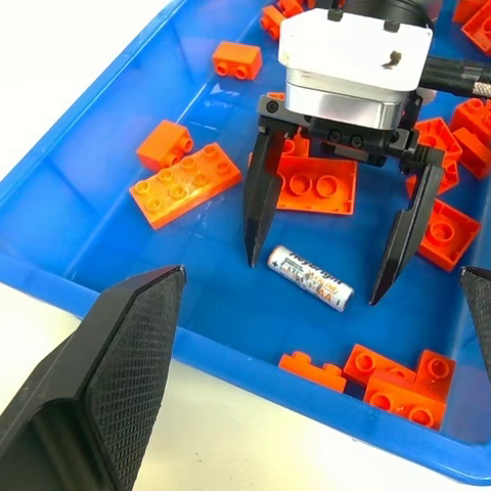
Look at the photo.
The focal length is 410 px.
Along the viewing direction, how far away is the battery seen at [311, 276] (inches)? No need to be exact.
8 in
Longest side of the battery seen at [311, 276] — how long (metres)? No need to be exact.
0.05 m
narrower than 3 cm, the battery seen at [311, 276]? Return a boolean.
true
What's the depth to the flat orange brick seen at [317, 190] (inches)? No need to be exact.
9 in
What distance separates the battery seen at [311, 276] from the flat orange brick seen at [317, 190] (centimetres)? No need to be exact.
5 cm
